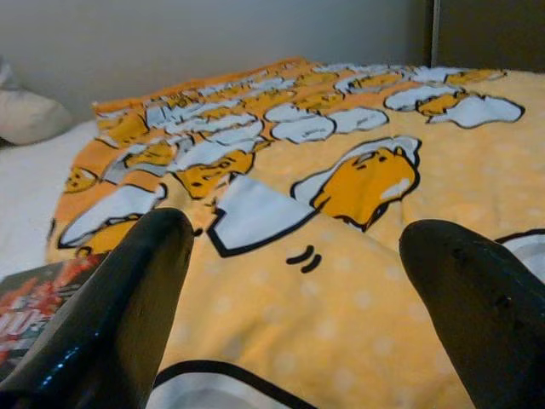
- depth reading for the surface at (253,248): 8.9 inches
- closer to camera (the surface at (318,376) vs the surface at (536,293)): the surface at (536,293)
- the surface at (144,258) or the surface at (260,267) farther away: the surface at (260,267)
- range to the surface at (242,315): 7.7 inches
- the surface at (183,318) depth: 7.8 inches
